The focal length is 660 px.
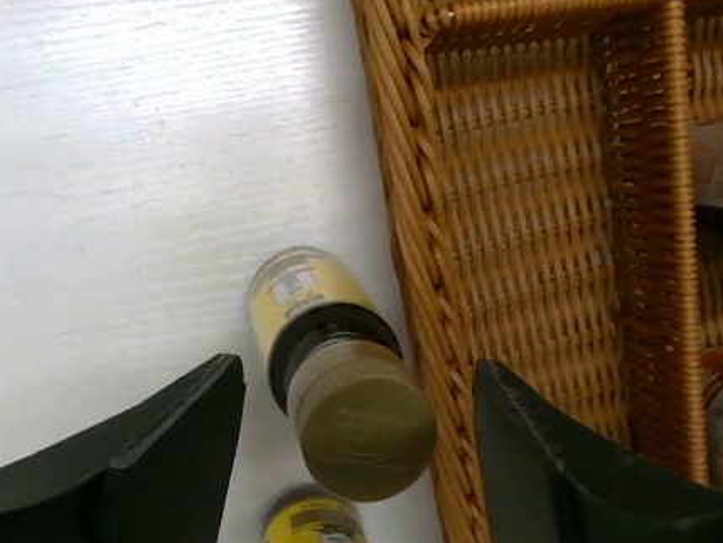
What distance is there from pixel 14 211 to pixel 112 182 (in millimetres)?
37

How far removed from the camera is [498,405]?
0.112 metres

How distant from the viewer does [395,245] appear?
0.259 metres

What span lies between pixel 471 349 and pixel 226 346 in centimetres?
10.4

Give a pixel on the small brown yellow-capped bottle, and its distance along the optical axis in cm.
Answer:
(349, 395), 13.0 cm

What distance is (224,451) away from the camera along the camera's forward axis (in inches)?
5.29

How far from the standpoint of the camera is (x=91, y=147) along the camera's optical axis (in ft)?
0.833

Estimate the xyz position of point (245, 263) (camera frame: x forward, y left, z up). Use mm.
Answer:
(271, 47, 3)

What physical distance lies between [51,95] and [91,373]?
0.108 meters

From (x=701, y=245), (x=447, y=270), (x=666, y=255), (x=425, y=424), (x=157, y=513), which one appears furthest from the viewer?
(x=701, y=245)

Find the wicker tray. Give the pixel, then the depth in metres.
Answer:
[524, 142], 0.278 metres

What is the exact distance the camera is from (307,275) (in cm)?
21.1

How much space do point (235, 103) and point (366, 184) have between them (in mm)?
61

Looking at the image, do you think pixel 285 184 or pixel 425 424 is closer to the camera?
pixel 425 424

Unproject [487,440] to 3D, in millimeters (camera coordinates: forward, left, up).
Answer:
(121, -24, -32)

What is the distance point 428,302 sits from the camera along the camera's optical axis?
22.2 cm

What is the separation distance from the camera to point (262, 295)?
229 millimetres

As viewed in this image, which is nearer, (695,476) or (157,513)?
(157,513)

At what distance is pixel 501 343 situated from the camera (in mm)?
288
